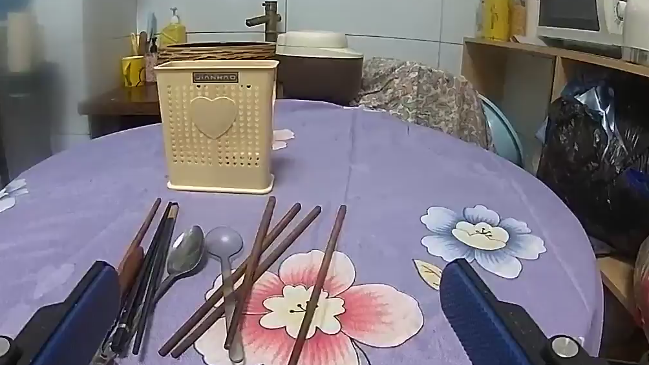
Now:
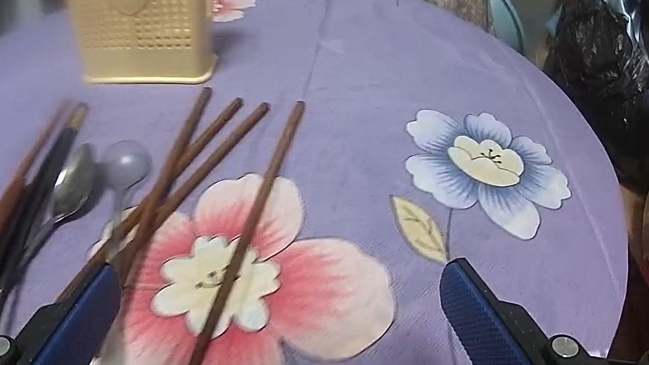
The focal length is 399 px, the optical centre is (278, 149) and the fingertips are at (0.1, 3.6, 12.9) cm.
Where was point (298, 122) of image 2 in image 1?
[343, 218]
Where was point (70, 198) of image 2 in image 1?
[188, 261]
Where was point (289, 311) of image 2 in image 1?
[353, 323]
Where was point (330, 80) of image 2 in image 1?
[362, 191]
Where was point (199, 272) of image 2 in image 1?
[289, 304]
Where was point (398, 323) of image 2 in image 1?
[426, 326]
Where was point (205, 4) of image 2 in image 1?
[271, 134]
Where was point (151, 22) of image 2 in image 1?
[230, 145]
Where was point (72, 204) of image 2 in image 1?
[188, 265]
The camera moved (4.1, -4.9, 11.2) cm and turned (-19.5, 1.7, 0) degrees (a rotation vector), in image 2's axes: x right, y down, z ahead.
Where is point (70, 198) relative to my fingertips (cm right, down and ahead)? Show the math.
Same point in image 1: (188, 261)
Lens distortion: too large to triangulate
Estimated depth: about 22.0 cm
Right of the camera: about -12.8 cm
Down from the camera: about 3.0 cm
Offset = (right, down, depth) - fingertips = (-12.8, 3.0, 22.0) - (0.1, 3.6, 12.9) = (-12.9, -0.6, 9.1) cm
Between the fingers? no
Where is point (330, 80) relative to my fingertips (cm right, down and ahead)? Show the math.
Same point in image 1: (362, 191)
Lens distortion: too large to triangulate
Estimated depth: about 36.6 cm
Right of the camera: about 4.8 cm
Down from the camera: about -6.5 cm
Offset = (right, down, depth) - fingertips = (4.8, -6.5, 36.6) - (0.1, 3.6, 12.9) = (4.7, -10.1, 23.7) cm
Between the fingers? no
